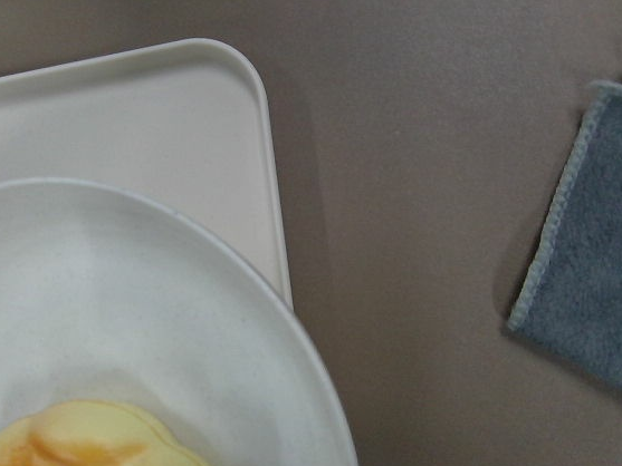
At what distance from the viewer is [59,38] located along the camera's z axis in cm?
26.6

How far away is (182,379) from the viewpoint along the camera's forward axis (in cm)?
18.7

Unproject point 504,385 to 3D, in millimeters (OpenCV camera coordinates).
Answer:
(84, 67, 226)

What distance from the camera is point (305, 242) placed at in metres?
0.24

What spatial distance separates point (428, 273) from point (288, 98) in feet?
0.34

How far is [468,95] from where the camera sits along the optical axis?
0.23 meters

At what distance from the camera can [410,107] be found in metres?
0.23

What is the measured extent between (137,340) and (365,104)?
14.2cm

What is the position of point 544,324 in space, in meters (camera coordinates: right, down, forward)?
(0.095, 0.037, 0.210)

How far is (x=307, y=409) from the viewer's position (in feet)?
0.55

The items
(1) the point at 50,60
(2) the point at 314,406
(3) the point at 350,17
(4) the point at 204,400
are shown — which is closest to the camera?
(2) the point at 314,406

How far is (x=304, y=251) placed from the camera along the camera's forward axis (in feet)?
0.80

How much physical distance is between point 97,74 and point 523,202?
21.2 centimetres

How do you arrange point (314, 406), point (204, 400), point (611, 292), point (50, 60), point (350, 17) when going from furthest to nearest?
1. point (50, 60)
2. point (350, 17)
3. point (611, 292)
4. point (204, 400)
5. point (314, 406)

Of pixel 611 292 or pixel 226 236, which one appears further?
pixel 226 236

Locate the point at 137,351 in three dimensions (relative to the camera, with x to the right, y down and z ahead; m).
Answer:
(-0.063, 0.044, 0.190)

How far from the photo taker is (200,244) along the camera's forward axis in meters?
0.17

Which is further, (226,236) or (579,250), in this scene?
(226,236)

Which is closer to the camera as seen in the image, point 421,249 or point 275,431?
point 275,431

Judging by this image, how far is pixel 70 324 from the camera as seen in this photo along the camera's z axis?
193 mm

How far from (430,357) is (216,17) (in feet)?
0.63

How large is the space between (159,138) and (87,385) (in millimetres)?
120

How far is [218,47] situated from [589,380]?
0.731 feet
